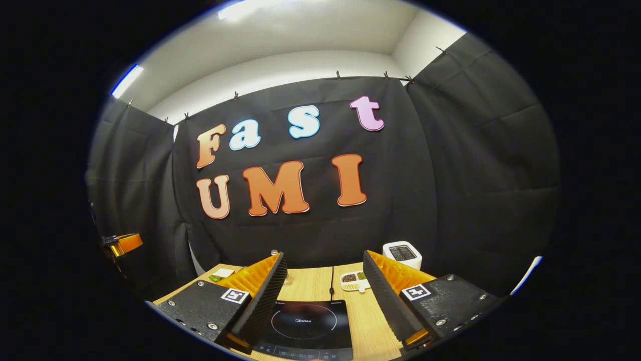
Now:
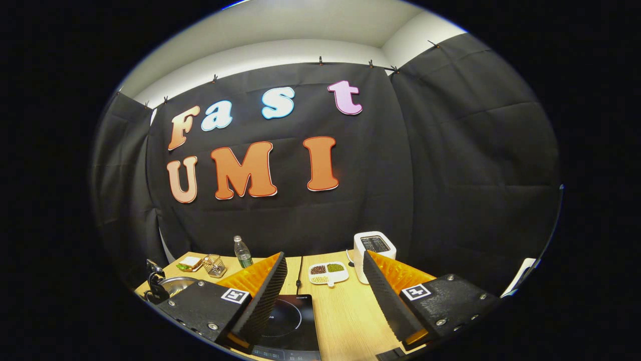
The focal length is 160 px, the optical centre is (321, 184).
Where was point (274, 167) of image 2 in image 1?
[305, 185]
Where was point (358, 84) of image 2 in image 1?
[377, 99]
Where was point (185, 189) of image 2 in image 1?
[217, 206]
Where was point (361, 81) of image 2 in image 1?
[380, 95]
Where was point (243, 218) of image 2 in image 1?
[276, 233]
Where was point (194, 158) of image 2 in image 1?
[225, 177]
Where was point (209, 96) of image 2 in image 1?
[233, 114]
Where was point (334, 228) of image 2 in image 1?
[364, 240]
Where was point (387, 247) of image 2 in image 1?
[414, 255]
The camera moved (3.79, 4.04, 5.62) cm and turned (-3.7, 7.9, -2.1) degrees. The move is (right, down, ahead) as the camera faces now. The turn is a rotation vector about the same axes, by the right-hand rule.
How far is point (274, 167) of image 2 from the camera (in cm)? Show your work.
Same point in image 1: (305, 185)
Lens distortion: small
With the camera's turn undone = (305, 185) rotated by (3.7, -7.9, 2.1) degrees = (282, 174)
Parallax in x = 282 − 274 = 8 px, too small to triangulate
Estimated depth ≈ 78.3 cm
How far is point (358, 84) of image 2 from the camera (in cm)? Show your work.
Same point in image 1: (377, 99)
Lens distortion: too large to triangulate
Estimated depth ≈ 82.6 cm
